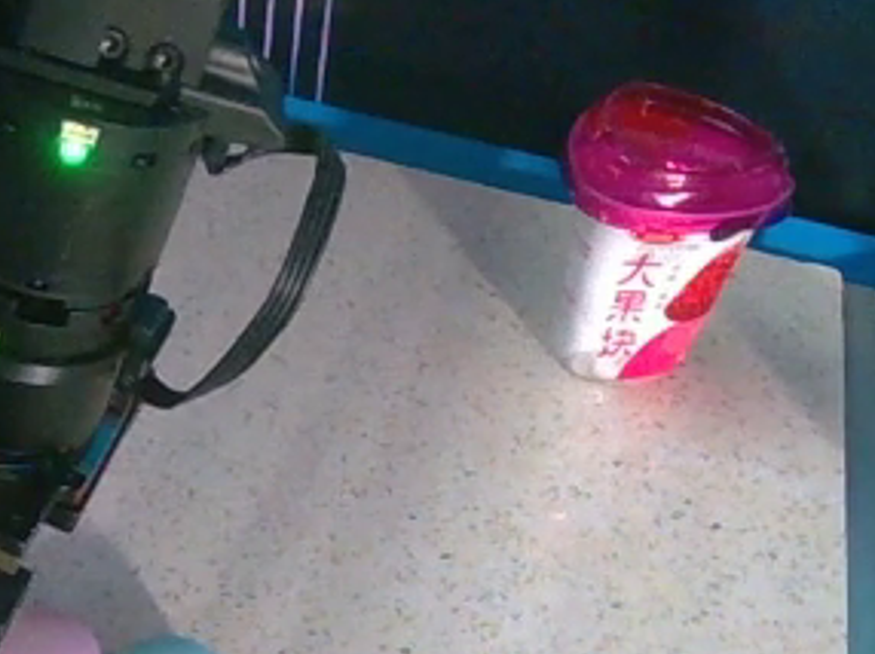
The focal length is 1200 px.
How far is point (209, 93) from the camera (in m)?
0.23
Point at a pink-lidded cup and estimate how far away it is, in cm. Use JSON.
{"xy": [671, 178], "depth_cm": 47.4}
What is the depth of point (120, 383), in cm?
32.0
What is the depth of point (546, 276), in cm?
60.8
